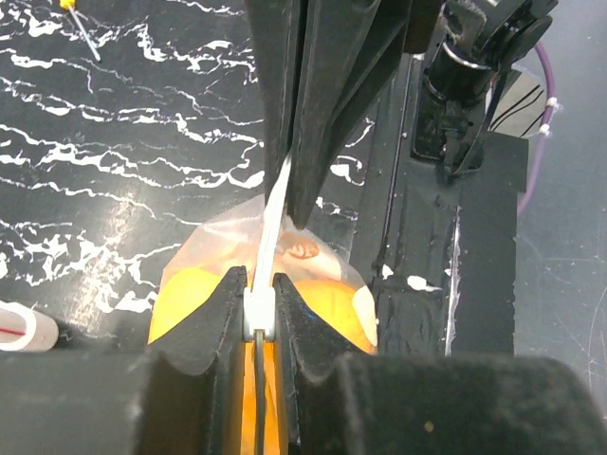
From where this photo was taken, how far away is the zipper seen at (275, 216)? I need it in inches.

Roughly 5.4 inches from the viewpoint.

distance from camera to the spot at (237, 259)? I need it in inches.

I'd say 7.0 inches.

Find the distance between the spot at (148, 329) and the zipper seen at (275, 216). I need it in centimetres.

Around 26.2 centimetres, point to point.

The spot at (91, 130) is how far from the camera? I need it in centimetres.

It's roughly 42.0 centimetres from the lens.

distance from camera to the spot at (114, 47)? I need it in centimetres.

Approximately 46.4 centimetres.

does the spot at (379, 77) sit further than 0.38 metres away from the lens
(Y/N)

N

